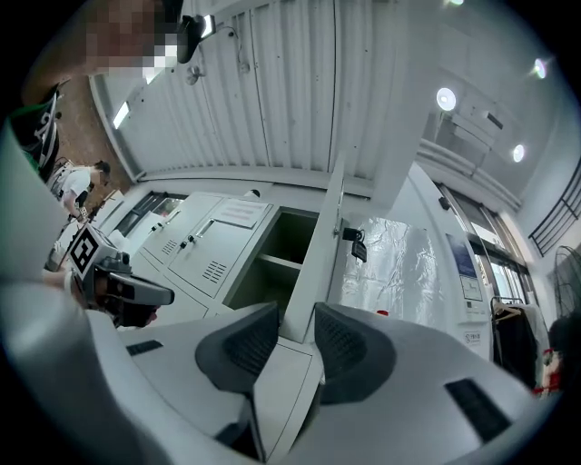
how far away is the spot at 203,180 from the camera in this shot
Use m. 1.904 m
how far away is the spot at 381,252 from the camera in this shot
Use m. 0.484 m
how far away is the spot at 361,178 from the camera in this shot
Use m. 1.380 m
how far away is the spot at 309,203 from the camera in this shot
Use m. 1.320 m
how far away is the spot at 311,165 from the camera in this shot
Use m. 1.481 m
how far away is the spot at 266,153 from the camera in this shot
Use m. 1.513 m
